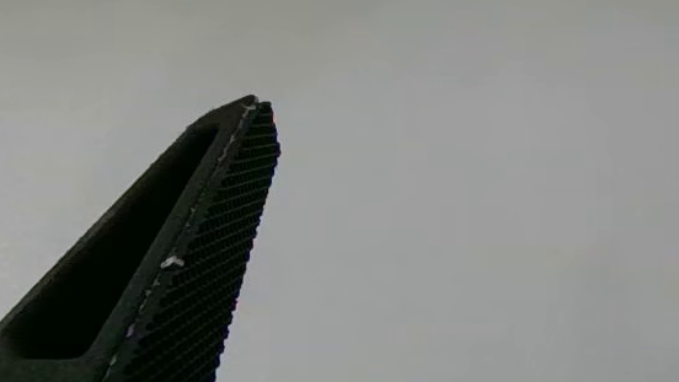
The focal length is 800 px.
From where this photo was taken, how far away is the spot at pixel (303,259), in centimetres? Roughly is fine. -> Approximately 35 cm
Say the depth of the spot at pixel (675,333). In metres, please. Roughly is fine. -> Approximately 0.31 m
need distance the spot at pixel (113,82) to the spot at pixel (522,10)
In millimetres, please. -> Approximately 248 mm
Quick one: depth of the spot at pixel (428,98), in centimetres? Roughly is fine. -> Approximately 44 cm
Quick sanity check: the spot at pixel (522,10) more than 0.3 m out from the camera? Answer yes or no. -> Yes
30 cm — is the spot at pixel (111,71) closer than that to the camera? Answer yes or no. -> No
